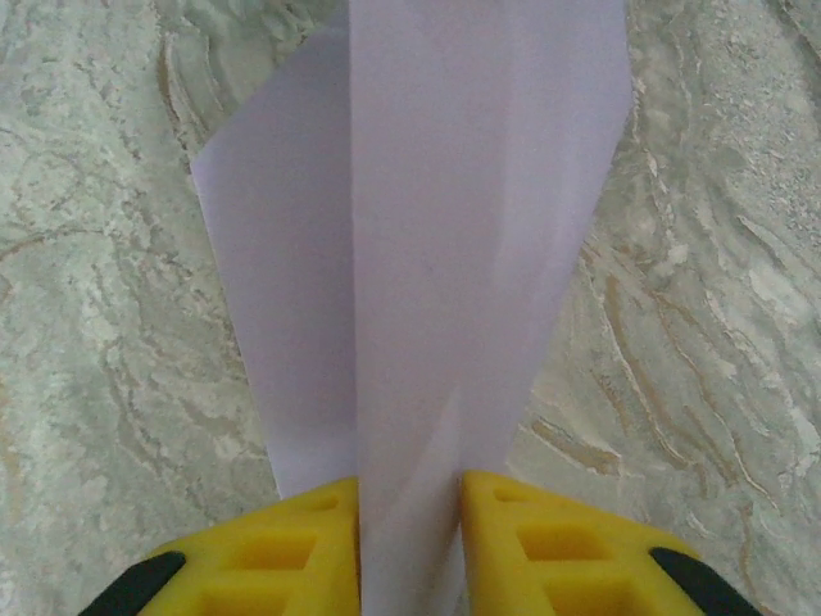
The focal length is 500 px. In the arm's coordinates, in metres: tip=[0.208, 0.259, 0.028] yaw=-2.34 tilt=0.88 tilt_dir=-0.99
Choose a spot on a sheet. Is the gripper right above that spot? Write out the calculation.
Sheet: pixel (475, 257)
Where the gripper would land: (412, 499)
Offset right in the picture ≈ 0.018 m
Offset up in the picture ≈ 0.056 m
Picture right, in the arm's axes = (cos(yaw), sin(yaw)) = (cos(-2.34), sin(-2.34)) = (-0.696, -0.718)
Picture up, in the arm's axes = (-sin(yaw), cos(yaw)) = (0.718, -0.696)
Move = offset right · picture right + offset up · picture up = 0.018 · (-0.696, -0.718) + 0.056 · (0.718, -0.696) = (0.028, -0.052) m
Goal = tip + move = (0.208, 0.259) + (0.028, -0.052) = (0.236, 0.207) m
Distance to move = √(0.028² + (-0.052)²) = 0.059 m
Lined up (within 0.02 m)? 0.059 ≥ 0.02, so no
